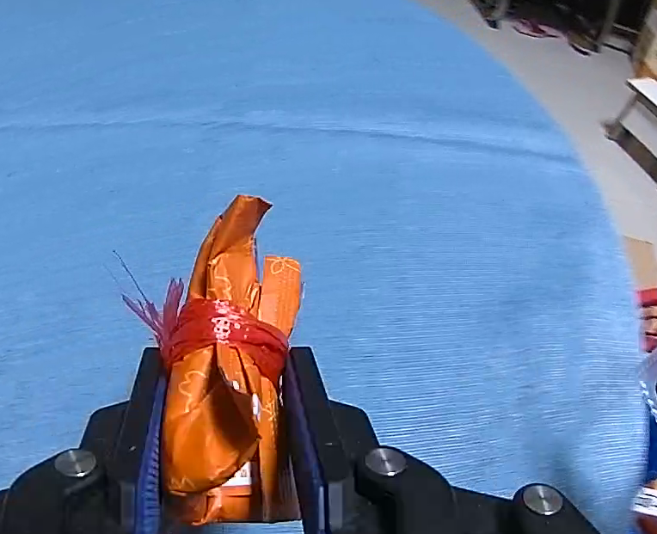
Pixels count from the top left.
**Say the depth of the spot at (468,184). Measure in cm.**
Close to 29.7 cm.

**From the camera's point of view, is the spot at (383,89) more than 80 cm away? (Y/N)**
N

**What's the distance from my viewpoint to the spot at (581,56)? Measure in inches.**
About 79.6 in.

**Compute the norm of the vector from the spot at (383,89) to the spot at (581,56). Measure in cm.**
Looks like 215.1 cm.

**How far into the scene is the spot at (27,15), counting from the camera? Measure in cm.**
37.9 cm from the camera.

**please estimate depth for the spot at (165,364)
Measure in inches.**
4.0 in.

